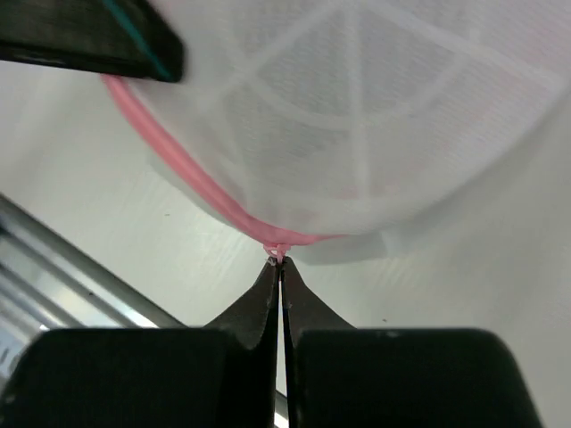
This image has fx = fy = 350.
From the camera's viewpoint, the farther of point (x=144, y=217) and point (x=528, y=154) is point (x=144, y=217).
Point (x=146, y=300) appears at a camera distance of 28.4 centimetres.
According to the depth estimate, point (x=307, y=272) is 25.5 centimetres from the camera.
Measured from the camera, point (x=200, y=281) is 27.3 centimetres away.
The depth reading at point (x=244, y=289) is 26.6 centimetres.
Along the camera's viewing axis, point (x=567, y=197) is 21.9 centimetres out.
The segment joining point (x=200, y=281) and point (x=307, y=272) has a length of 8.5 centimetres.
